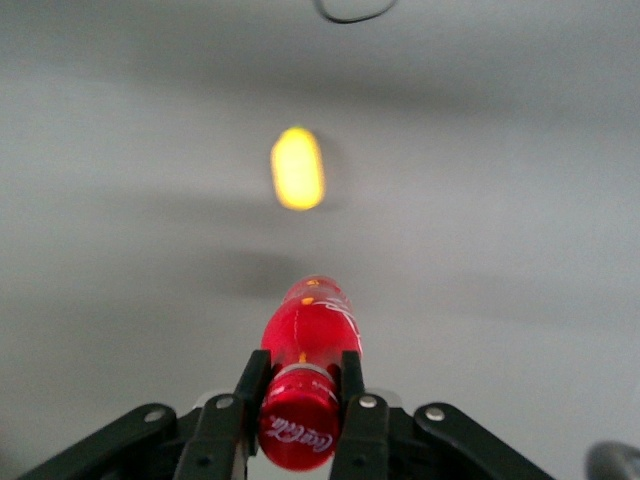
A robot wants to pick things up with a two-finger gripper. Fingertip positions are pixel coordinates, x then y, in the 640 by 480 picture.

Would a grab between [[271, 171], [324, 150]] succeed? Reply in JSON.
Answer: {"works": true}

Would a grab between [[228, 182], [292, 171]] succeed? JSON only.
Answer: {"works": false, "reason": "finger_hits_object"}

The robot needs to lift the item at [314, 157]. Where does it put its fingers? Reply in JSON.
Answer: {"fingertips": [[269, 172], [331, 165]]}

